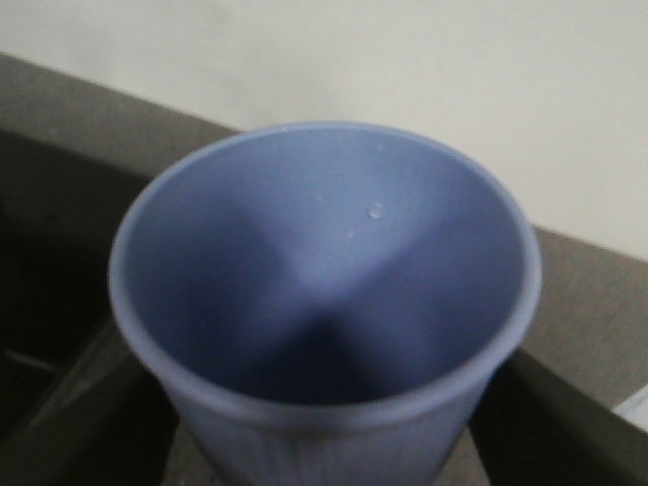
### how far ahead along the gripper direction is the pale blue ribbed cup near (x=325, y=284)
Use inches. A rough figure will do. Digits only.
1

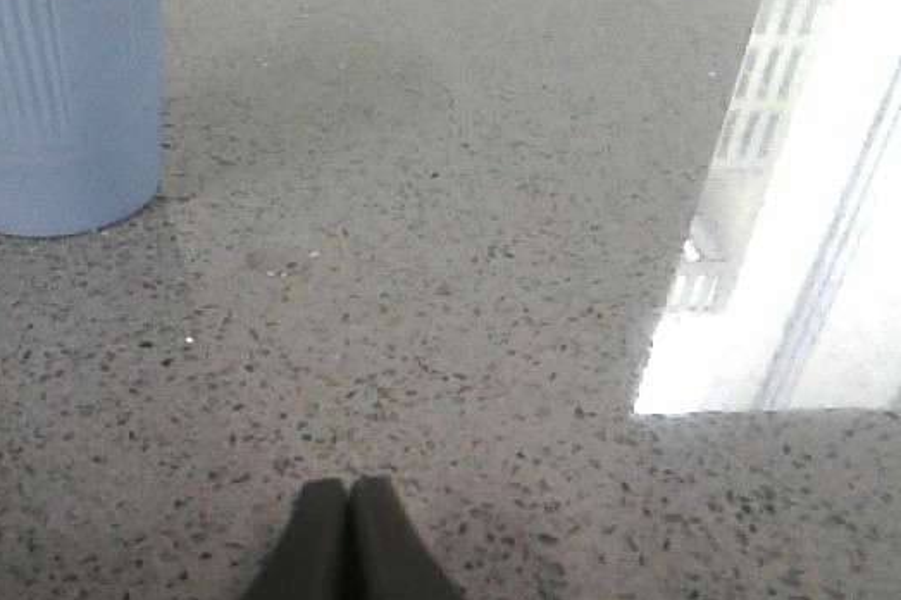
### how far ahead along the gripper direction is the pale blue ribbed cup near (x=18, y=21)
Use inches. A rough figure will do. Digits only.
4

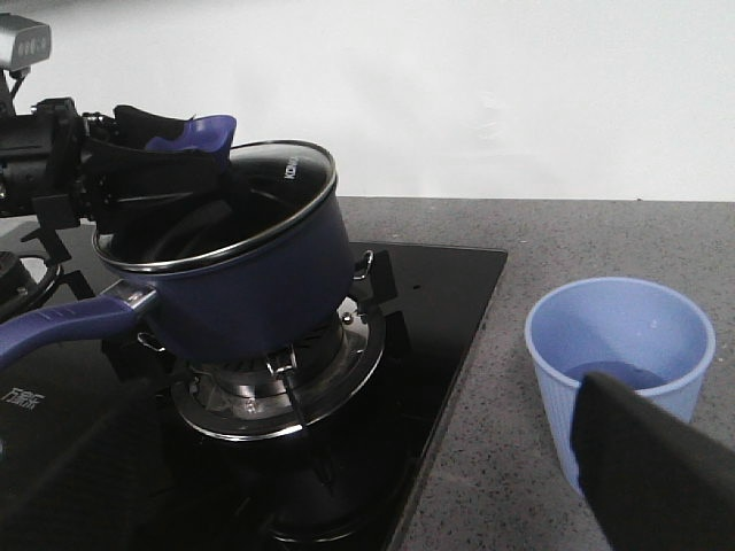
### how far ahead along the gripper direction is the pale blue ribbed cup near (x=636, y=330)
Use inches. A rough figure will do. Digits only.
7

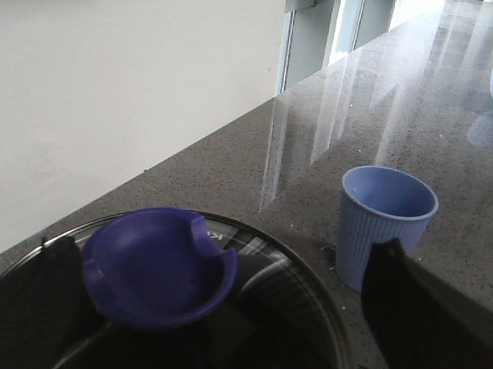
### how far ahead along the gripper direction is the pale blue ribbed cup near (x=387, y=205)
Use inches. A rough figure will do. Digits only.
10

